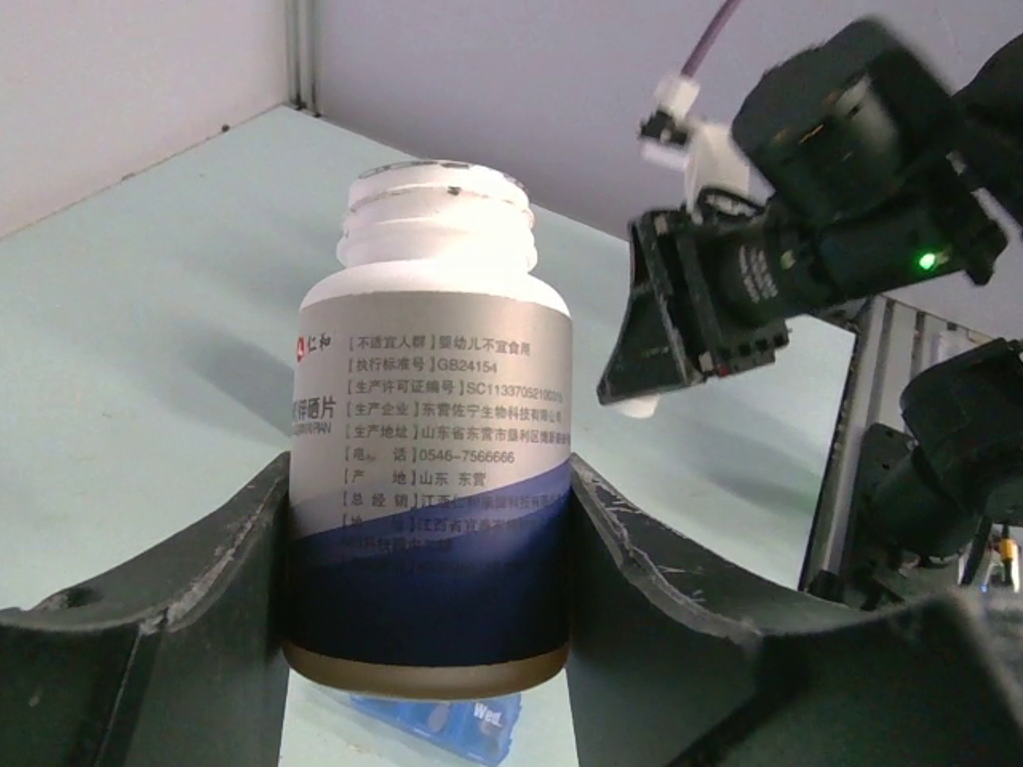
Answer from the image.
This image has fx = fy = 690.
How long is the white pill bottle @ x=422, y=592 from one end to the other? Use centimeters. Format: JSON
Answer: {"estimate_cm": 8.4}
Width of the white pill bottle @ x=422, y=592 please. Use centimeters. Format: JSON
Answer: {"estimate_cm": 4.6}
What's the camera depth reading for the white pill bottle @ x=422, y=592? Use centimeters. Format: JSON
Answer: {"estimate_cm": 10.1}
